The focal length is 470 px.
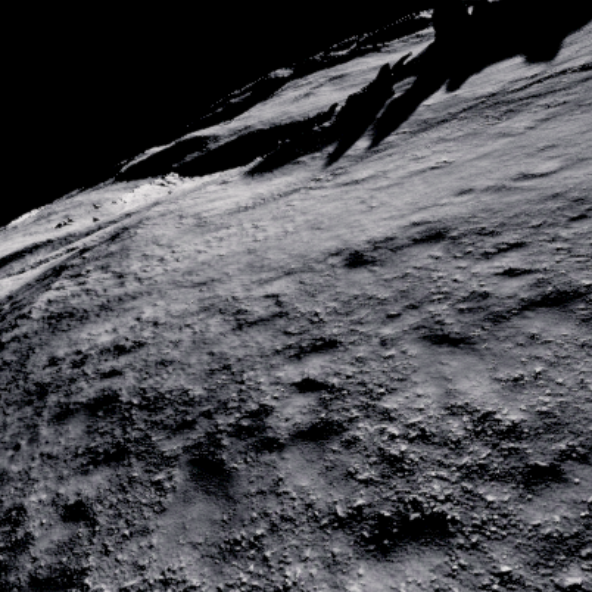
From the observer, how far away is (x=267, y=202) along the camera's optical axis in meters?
21.9

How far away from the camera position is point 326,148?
28709 mm

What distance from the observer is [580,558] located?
13.4ft

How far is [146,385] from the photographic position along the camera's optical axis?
10374 millimetres

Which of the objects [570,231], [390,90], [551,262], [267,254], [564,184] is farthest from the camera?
[390,90]

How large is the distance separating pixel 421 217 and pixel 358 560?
29.3ft

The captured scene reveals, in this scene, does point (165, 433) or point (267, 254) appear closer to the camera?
point (165, 433)

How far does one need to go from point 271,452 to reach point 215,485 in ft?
2.95

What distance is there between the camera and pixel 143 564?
638 cm

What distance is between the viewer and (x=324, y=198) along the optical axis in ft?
60.1

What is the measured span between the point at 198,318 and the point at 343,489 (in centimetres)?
741

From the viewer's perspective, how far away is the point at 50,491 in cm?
867

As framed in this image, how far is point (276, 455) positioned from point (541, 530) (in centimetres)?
362

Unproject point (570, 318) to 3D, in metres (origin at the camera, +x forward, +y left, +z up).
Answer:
(6.45, -3.97, -0.33)

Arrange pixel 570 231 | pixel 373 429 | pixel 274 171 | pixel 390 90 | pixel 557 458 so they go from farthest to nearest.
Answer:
pixel 390 90, pixel 274 171, pixel 570 231, pixel 373 429, pixel 557 458

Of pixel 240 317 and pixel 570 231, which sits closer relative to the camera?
pixel 570 231

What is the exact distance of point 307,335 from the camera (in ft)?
30.7

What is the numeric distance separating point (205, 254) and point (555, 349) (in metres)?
13.2

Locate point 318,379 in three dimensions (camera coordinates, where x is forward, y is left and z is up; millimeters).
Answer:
(7969, -413, -1388)

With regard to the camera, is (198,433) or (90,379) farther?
(90,379)

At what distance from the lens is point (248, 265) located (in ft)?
47.5

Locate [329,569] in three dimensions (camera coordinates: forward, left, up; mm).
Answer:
(5143, -377, -2929)

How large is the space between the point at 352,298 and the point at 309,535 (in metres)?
5.17
